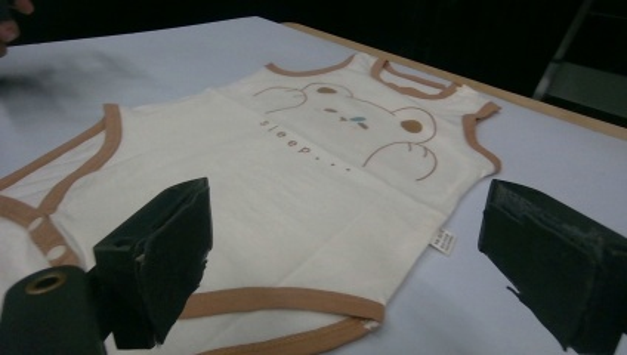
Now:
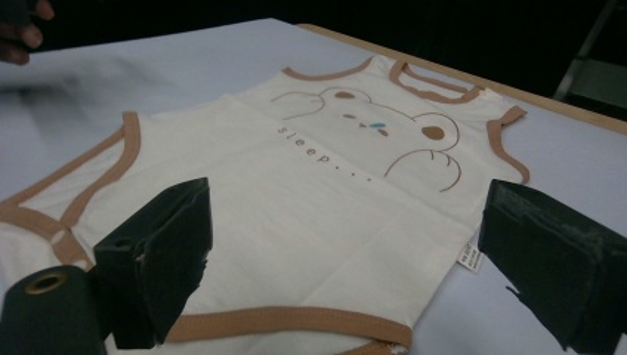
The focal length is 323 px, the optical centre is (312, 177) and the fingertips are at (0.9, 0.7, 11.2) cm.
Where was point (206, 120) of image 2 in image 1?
[188, 113]
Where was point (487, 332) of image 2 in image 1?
[457, 308]
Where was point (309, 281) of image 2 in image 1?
[288, 264]
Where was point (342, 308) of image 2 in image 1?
[318, 288]
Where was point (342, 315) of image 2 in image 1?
[318, 295]
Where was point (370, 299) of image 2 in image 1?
[346, 279]
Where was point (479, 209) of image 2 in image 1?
[453, 197]
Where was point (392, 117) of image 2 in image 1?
[372, 111]
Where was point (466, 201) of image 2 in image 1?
[440, 189]
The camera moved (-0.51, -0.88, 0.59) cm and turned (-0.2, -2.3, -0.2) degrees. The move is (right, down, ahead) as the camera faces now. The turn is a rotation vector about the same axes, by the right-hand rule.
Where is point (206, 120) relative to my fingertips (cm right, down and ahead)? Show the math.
In image 1: (188, 113)
Lens distortion: small
With the camera's turn undone = (188, 113) rotated by (0.2, 2.3, 0.2) degrees = (203, 112)
Disparity in y = 112 - 120 = -8 px, too small to triangulate
Depth ~ 31.1 cm
Right of the camera = (x - centre x) * depth / focal length = (206 - 312) * 31.1 / 323 = -10.2 cm
Down from the camera = (y - centre y) * depth / focal length = (120 - 177) * 31.1 / 323 = -5.5 cm
From the fingertips = (right, down, depth) - fingertips = (-10.2, -5.5, 31.1) - (0.9, 0.7, 11.2) = (-11.1, -6.2, 19.9) cm
Is that point where the fingertips would close? no
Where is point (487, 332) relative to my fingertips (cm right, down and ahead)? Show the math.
In image 1: (457, 308)
Lens distortion: small
With the camera's turn undone = (457, 308) rotated by (0.2, 2.3, 0.2) degrees = (472, 310)
Disparity in y = 310 - 332 = -22 px
Pixels from centre = 310 - 177 = 133 px
Depth = (focal length * move down - pixels from centre * move ahead) / disparity = (323 * (-0.88) - 133 * 0.59) / (-22) = (-284.24 - 78.47) / (-22) = -362.71 / (-22) = 16.5 cm
Right of the camera = (x - centre x) * depth / focal length = (487 - 312) * 16.5 / 323 = 8.9 cm
Down from the camera = (y - centre y) * depth / focal length = (332 - 177) * 16.5 / 323 = 7.9 cm
From the fingertips = (right, down, depth) - fingertips = (8.9, 7.9, 16.5) - (0.9, 0.7, 11.2) = (8.0, 7.2, 5.3) cm
Is that point where the fingertips would close? no
